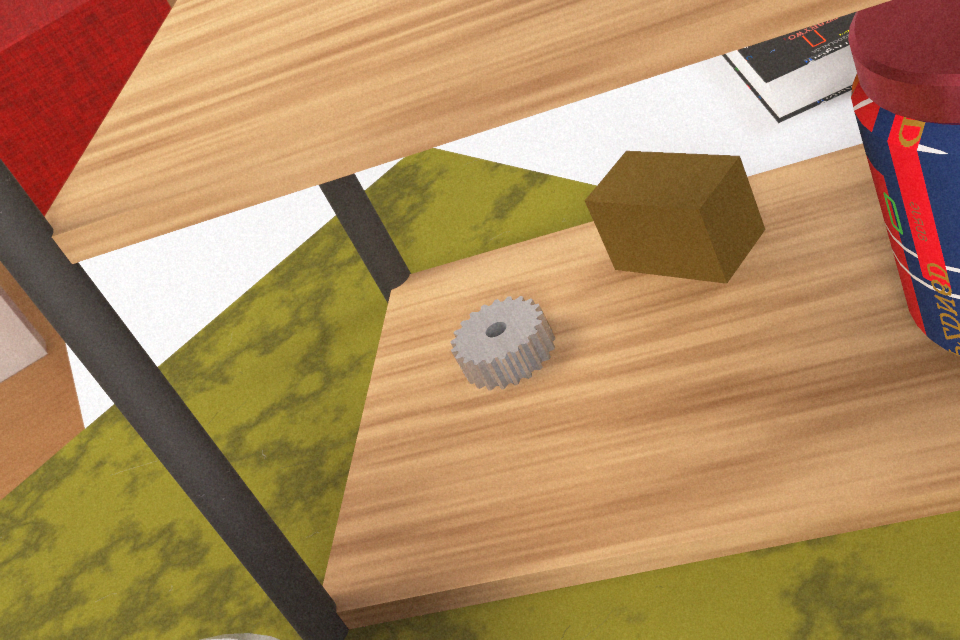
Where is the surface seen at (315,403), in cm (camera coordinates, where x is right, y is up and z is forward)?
(-6.5, -3.3, 50.5)

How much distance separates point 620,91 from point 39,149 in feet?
6.123

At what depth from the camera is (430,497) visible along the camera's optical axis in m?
0.422

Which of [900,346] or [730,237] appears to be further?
[730,237]

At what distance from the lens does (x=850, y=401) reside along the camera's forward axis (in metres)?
0.378

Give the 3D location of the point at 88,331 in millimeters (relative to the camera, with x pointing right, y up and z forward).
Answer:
(-99, -3, 323)

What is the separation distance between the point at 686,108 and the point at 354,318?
0.566 feet

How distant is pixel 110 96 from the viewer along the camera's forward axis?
2254 millimetres

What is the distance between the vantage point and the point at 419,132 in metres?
0.284

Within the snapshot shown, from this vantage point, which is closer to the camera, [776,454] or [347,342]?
[776,454]

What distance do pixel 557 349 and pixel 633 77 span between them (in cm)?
19.4

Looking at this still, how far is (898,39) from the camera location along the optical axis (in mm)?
326

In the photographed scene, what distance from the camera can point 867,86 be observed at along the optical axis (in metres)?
0.332

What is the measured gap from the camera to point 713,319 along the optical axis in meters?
0.432

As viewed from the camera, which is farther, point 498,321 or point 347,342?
point 347,342

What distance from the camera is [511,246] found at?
0.516 metres

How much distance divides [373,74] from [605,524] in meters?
0.155
